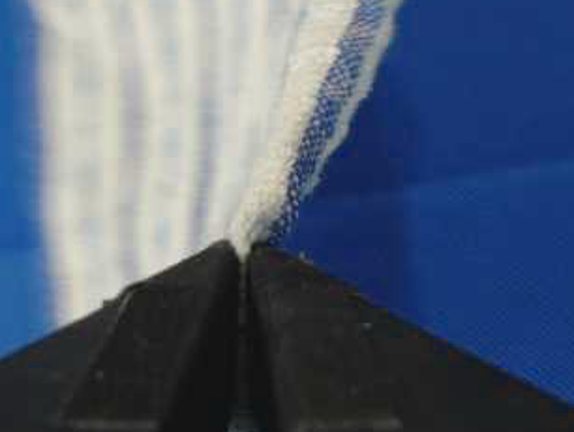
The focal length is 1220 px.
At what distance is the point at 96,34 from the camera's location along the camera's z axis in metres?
0.310

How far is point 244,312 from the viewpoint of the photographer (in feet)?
0.478

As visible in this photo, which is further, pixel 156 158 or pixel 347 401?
pixel 156 158

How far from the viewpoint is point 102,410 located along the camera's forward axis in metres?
0.093

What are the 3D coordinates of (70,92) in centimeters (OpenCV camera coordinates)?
(-5.5, -3.1, 30.7)

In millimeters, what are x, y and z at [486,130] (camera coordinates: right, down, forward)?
(47, -20, 289)

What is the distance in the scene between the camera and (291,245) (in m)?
0.286

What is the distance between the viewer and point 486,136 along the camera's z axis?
28.8 cm

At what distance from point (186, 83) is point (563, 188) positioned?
9.3cm

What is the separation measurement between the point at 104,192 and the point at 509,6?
10.9 centimetres

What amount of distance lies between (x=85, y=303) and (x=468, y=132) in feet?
0.325

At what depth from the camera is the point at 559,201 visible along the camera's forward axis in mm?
279

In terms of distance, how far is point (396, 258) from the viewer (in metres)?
0.280

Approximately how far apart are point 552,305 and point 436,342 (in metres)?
0.166

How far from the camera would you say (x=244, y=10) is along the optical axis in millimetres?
298

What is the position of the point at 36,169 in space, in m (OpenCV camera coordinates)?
(-0.062, -0.011, 0.302)

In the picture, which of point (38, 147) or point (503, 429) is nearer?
point (503, 429)

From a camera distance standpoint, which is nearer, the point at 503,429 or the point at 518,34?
the point at 503,429

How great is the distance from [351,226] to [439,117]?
1.35 inches

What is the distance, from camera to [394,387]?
0.099 m

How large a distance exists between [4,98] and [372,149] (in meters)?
0.096
